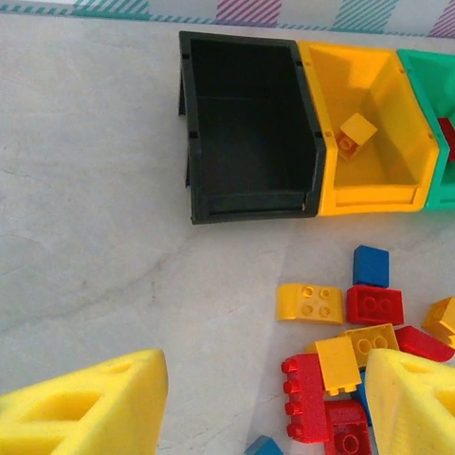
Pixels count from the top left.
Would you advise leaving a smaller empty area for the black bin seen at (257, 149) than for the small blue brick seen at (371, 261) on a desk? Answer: no
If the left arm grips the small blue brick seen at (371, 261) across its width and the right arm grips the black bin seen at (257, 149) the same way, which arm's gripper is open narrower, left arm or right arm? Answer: left arm
